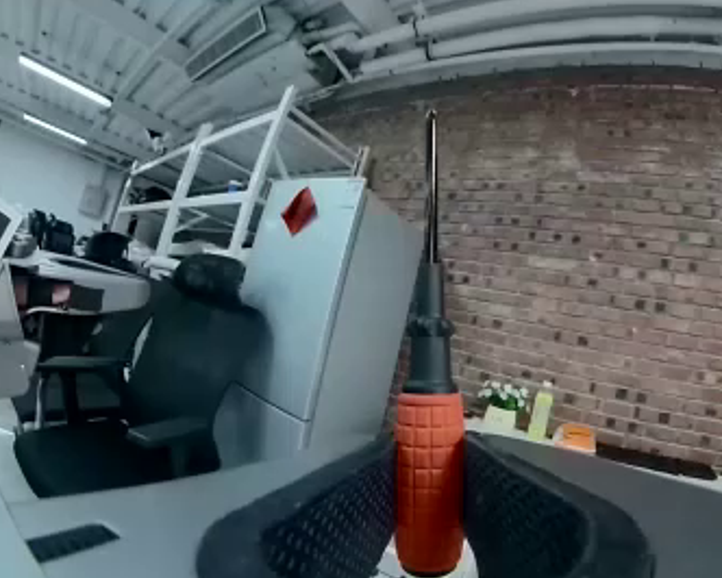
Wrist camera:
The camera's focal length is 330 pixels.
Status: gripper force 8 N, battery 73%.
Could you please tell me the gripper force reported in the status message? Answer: The reported gripper force is 8 N.
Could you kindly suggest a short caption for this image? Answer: Screwdriver held upright in a gripper
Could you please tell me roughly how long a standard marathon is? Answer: About 42.2 kilometres
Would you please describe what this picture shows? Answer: A gripper holds a screwdriver upright in a room with a black office chair, a pale fridge-like cabinet, white shelving and a brick wall.
Compute the depth of the point at [681, 348] in camera coordinates. Answer in m. Answer in a sentence. Answer: The point at [681, 348] lies at roughly 0.8 metres from the camera.
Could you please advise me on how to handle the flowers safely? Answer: Hold them by the pot with a gentle, steady grip and keep it upright so the blooms aren't crushed.
